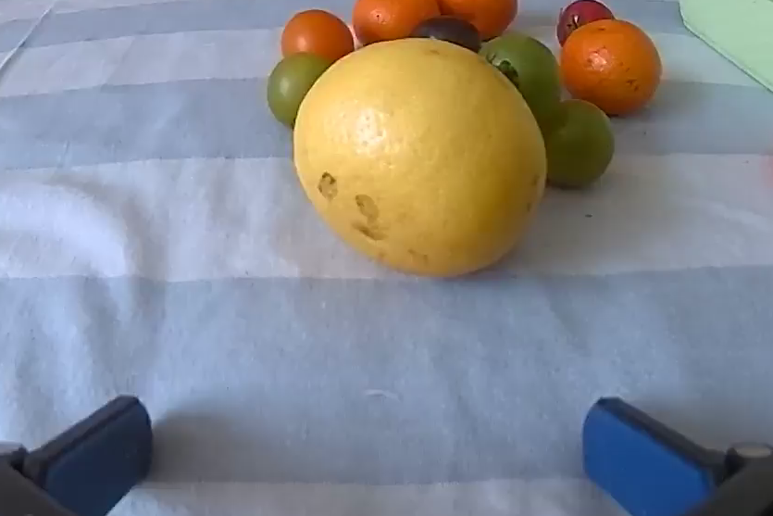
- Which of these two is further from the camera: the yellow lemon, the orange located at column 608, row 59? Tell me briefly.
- The orange.
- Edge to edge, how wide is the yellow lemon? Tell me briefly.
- Probably around 62 millimetres.
